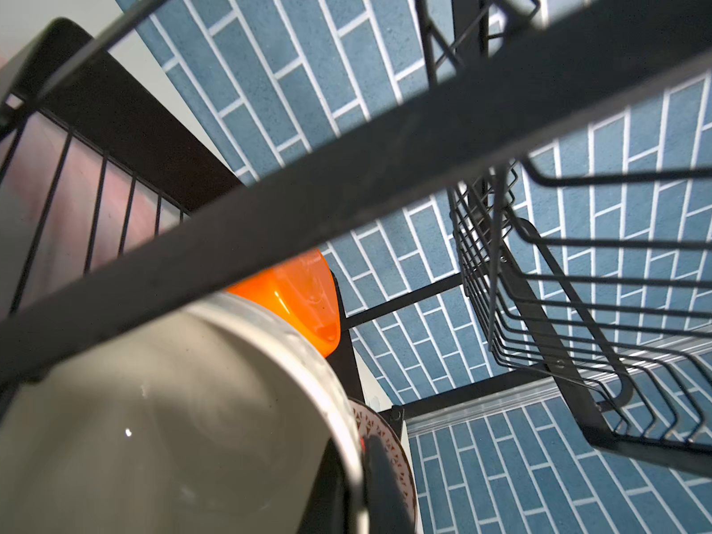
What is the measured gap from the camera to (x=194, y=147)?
0.619 ft

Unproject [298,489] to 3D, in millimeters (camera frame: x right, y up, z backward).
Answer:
(-20, -71, -100)

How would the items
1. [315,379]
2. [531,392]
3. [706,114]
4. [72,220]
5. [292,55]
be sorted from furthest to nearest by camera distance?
[531,392] → [706,114] → [292,55] → [72,220] → [315,379]

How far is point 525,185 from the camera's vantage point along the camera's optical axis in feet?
1.396

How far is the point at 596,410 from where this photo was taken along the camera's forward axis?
21.5cm

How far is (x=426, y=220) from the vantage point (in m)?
0.449

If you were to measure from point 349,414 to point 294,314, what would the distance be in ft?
0.267

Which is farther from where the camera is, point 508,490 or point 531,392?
point 531,392

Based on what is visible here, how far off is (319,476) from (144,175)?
20.6 cm

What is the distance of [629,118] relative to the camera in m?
0.387

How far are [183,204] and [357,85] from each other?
24.3cm

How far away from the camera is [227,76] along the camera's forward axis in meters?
0.350

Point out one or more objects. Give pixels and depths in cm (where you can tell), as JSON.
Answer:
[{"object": "orange bowl", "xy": [299, 296], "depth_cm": 16.5}, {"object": "orange-red patterned bowl", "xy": [396, 457]}]

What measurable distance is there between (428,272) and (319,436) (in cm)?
42.7

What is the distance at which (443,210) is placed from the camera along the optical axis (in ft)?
1.448

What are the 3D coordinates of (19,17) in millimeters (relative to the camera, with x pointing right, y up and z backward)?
(-209, 145, -190)

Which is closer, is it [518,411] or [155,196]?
[155,196]

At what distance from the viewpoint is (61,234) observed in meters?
0.144
